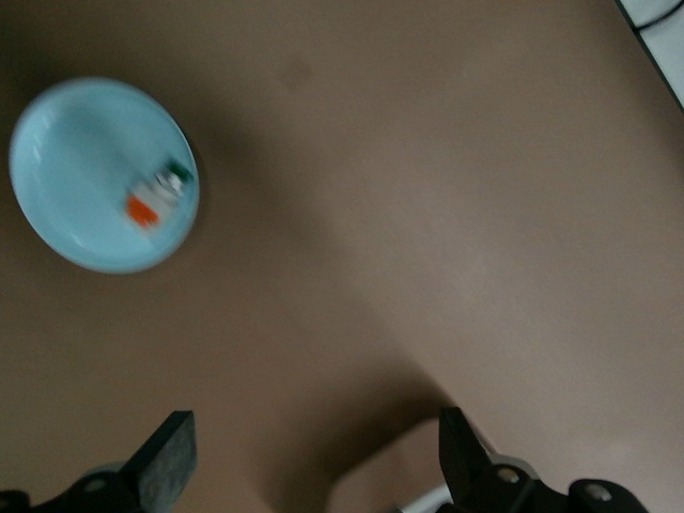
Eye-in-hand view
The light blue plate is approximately 0.182 metres in width.
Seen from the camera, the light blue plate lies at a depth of 0.412 metres.
